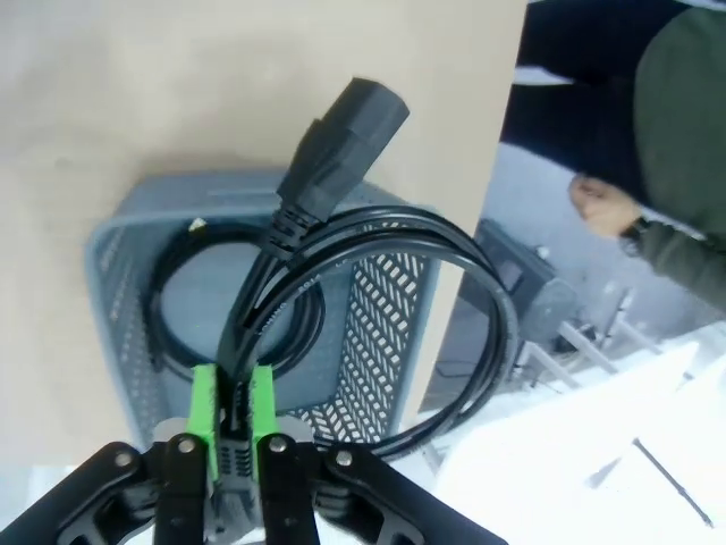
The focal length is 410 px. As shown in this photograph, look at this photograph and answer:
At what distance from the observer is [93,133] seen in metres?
0.30

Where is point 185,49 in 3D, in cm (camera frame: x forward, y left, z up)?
(28.0, 14.0, 19.2)

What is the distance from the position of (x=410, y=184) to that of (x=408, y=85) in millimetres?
81

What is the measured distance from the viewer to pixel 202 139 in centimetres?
31.4

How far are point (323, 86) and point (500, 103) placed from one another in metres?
0.14

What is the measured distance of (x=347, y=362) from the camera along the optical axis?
406 millimetres

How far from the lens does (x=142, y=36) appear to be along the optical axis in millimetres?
271

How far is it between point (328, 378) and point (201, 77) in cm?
31.2

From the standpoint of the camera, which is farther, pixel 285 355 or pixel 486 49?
pixel 285 355

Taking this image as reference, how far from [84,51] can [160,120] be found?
104 millimetres

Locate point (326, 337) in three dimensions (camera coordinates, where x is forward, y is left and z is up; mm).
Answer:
(402, 30, -51)

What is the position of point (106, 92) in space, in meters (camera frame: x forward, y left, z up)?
(0.287, 0.219, 0.168)

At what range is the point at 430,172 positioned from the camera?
1.076ft

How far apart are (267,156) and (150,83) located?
12.4 cm

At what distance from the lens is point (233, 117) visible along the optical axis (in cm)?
30.7

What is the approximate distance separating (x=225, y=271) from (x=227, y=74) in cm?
16.9

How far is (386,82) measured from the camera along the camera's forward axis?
0.30m

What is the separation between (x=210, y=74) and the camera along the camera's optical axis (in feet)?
0.95

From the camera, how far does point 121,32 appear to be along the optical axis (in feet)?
0.87
